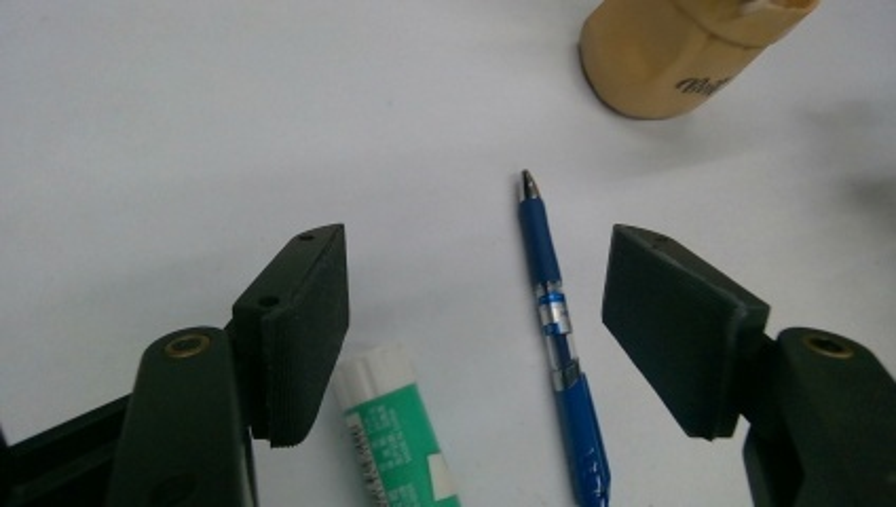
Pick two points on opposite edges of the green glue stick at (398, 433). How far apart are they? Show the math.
Real size ≈ 2.2 cm
Opposite edges: (356, 448), (428, 423)
Size in pixels = √((428 − 356)² + (448 − 423)²) = 76 px
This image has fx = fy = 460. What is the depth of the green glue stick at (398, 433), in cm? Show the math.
Distance = focal length × real size / size in pixels = 460 × 2.2 / 76 = 13.3 cm
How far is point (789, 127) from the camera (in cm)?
30.7
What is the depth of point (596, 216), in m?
0.224
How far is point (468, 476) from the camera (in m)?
0.161
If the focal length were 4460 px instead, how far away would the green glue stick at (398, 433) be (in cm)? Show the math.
Distance = focal length × real size / size in pixels = 4460 × 2.2 / 76 = 129.1 cm
